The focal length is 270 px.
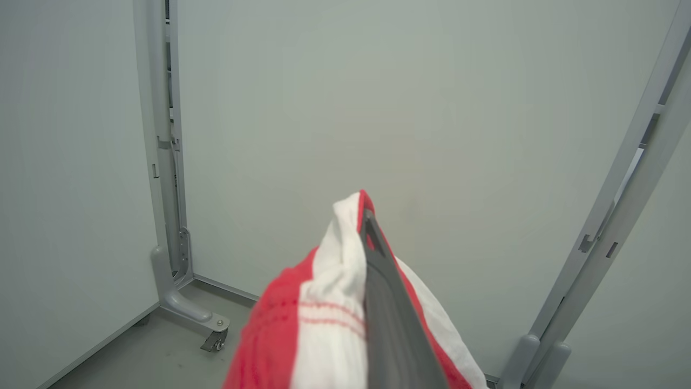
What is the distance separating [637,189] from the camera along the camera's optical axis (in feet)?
1.51

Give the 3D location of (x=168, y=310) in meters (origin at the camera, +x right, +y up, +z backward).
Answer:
(-0.482, -0.320, -0.707)

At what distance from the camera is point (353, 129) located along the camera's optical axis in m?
0.57

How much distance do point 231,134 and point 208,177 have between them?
146 mm

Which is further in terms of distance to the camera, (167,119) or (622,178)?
(167,119)

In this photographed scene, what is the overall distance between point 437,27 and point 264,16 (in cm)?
34.0

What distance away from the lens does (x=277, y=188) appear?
661mm

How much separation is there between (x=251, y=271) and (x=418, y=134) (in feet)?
1.93

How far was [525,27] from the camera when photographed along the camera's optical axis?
0.44m

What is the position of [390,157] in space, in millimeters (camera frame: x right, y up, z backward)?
(98, 77, -566)

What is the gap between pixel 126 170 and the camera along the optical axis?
0.55 meters

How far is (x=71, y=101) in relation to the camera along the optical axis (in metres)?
0.43

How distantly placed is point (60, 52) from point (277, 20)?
36.7 cm

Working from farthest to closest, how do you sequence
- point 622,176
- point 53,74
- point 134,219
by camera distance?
point 134,219
point 622,176
point 53,74

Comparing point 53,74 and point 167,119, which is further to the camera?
point 167,119

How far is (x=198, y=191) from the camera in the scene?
733mm

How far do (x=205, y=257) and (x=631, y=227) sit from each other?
103.0 centimetres

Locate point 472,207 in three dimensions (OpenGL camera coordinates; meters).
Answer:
(0.267, -0.030, -0.550)

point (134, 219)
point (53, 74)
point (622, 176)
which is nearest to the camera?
point (53, 74)

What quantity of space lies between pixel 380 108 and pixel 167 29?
50.8cm

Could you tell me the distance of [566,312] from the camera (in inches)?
21.84

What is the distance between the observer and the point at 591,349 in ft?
1.83
